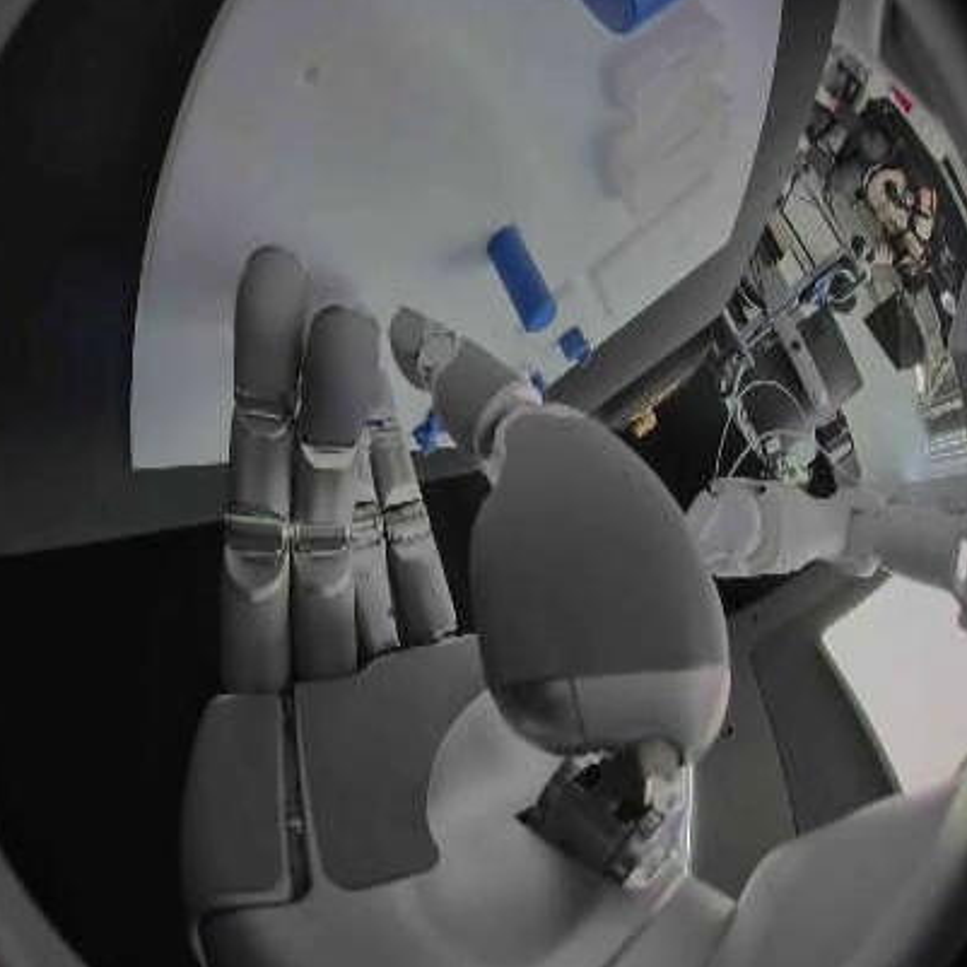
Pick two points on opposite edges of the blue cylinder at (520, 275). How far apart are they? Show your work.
Real span ≈ 3.9 cm
Edge pixels: (500, 232), (545, 326)
Span in the image = √((545 − 500)² + (326 − 232)²) = 104 px
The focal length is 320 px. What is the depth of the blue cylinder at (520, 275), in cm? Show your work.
Depth = focal length × real span / span in the image = 320 × 3.9 / 104 = 12.0 cm
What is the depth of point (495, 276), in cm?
16.3
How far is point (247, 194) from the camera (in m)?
0.071
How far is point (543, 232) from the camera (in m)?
0.151
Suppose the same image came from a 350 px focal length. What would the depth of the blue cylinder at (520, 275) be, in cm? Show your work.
Depth = focal length × real span / span in the image = 350 × 3.9 / 104 = 13.1 cm
